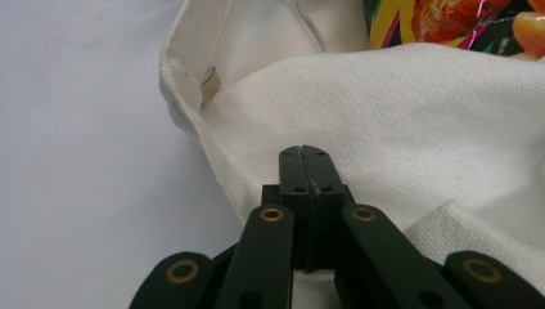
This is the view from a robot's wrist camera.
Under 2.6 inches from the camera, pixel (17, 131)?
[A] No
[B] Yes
A
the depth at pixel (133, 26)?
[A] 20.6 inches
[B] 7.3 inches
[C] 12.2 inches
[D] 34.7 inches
B
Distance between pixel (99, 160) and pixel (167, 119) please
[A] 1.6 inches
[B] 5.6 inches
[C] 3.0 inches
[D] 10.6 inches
A
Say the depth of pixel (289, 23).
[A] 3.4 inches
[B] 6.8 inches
B
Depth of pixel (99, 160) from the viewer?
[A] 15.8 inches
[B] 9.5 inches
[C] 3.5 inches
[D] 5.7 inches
D
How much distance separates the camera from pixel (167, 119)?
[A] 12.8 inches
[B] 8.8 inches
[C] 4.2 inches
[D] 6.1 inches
D
